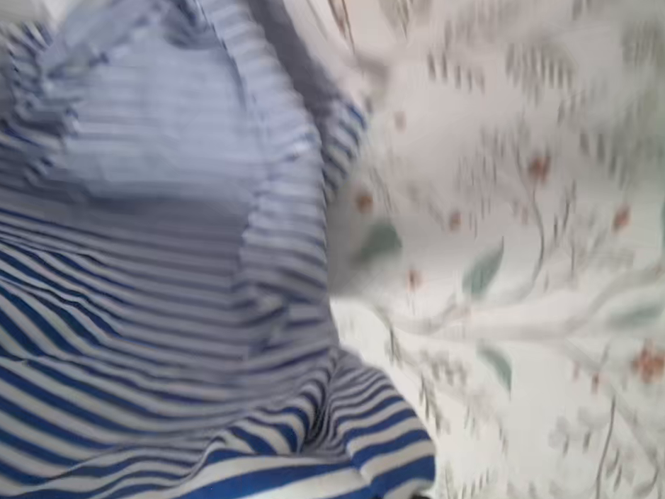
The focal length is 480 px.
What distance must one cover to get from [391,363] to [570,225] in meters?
0.119

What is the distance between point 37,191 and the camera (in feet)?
1.034

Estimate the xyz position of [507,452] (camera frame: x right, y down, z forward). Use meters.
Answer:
(0.093, 0.100, 0.237)

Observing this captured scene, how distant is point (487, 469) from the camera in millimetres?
240

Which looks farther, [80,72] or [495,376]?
[80,72]

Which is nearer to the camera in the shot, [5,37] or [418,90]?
[418,90]

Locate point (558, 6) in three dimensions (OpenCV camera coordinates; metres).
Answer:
(0.122, -0.122, 0.241)

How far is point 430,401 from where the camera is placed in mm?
253

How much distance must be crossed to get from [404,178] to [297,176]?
5.9 cm

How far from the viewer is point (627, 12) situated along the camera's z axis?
0.228 meters

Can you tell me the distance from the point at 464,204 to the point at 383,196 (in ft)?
0.152

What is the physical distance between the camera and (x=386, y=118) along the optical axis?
0.271 metres

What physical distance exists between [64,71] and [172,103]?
0.271 ft

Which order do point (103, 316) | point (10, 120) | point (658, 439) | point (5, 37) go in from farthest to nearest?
point (5, 37), point (10, 120), point (103, 316), point (658, 439)

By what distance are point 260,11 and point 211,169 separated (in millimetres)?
89

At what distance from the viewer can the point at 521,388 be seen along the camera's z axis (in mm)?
236

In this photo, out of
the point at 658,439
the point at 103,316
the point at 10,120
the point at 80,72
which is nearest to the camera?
the point at 658,439

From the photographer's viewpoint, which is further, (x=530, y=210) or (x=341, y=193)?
(x=341, y=193)

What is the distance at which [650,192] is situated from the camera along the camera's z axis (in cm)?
21.9

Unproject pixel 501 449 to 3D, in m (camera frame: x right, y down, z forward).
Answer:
(0.090, 0.098, 0.238)

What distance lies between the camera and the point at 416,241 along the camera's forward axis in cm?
26.0

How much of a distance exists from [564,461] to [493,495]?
4.1 cm

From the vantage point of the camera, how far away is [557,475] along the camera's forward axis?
0.227 meters
